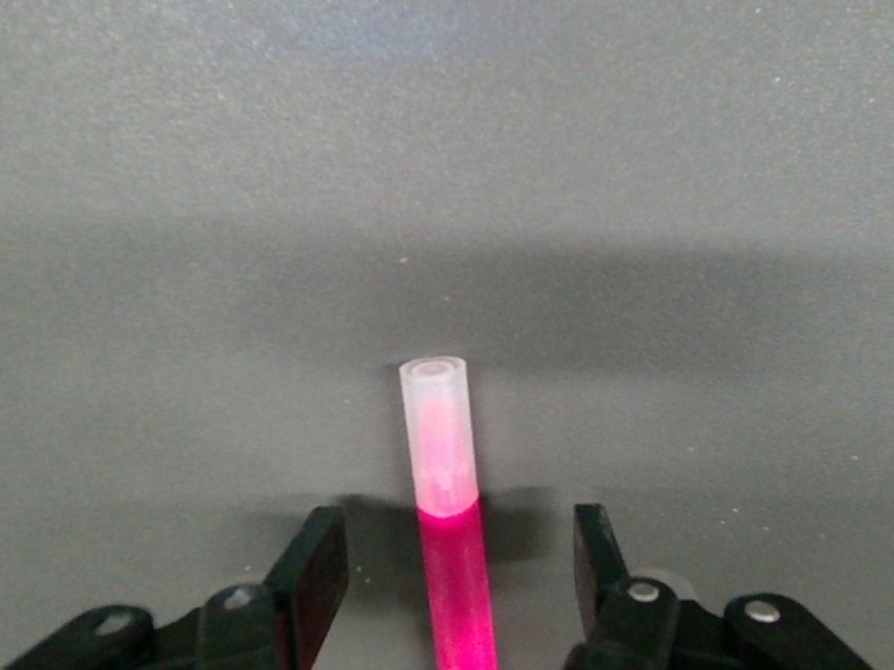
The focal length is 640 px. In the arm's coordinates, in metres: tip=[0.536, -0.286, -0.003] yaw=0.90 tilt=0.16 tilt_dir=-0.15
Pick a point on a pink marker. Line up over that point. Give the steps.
Pink marker: at (435, 390)
Where the gripper would land: (460, 564)
Gap right in the image ≈ -0.004 m
Gap up in the image ≈ 0.049 m
Image right, in the arm's axes = (cos(yaw), sin(yaw)) = (cos(0.90), sin(0.90)) = (0.622, 0.783)
Image up, in the arm's axes = (-sin(yaw), cos(yaw)) = (-0.783, 0.622)
Move = gap right × image right + gap up × image up = -0.004 × (0.622, 0.783) + 0.049 × (-0.783, 0.622) = (-0.041, 0.027) m
Goal = tip + move = (0.536, -0.286) + (-0.041, 0.027) = (0.495, -0.259) m
Length of the move = √((-0.041)² + 0.027²) = 0.049 m
Lined up before moving (within 0.02 m)? 0.049 ≥ 0.02, so no
